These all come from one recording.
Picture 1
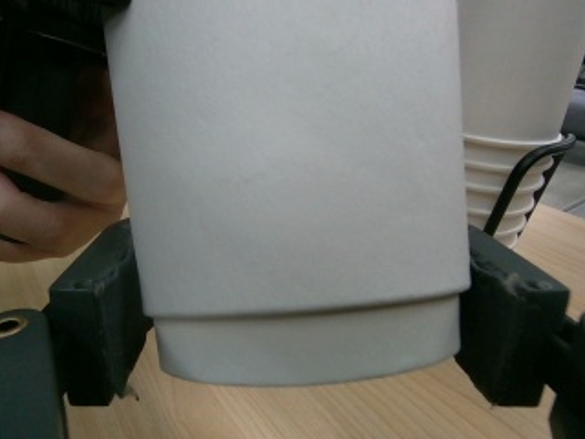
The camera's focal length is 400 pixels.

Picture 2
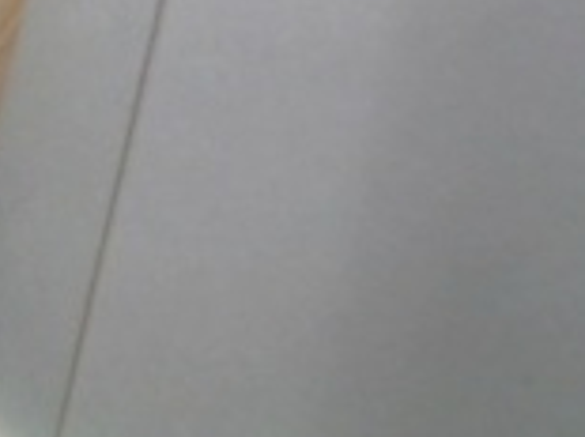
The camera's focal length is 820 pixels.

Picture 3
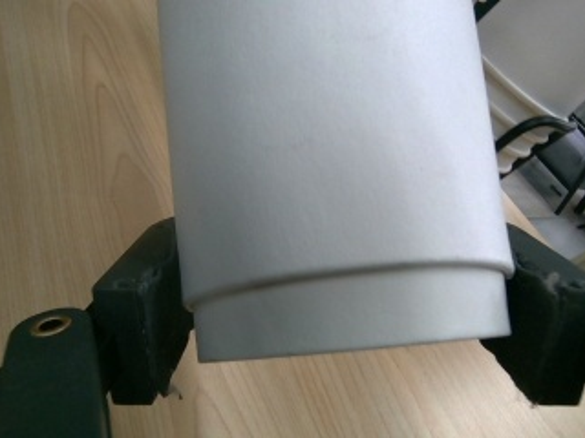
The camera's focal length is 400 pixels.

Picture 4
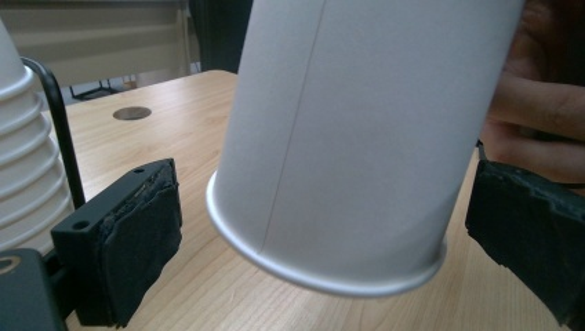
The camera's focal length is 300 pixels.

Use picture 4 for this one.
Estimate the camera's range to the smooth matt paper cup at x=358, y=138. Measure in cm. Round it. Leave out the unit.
8
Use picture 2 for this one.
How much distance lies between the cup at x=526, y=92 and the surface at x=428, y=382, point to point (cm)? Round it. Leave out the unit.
2
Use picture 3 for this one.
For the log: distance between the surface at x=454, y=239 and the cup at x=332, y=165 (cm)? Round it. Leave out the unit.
2
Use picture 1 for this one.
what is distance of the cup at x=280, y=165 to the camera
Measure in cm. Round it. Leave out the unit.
6
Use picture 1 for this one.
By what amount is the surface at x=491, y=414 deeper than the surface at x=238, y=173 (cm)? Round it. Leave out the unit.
16
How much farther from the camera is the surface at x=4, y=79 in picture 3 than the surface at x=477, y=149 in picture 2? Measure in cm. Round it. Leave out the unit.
16
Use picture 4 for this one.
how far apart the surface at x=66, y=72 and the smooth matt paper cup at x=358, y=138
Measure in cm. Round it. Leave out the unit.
166
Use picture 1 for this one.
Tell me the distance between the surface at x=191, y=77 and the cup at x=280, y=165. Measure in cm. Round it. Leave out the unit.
2
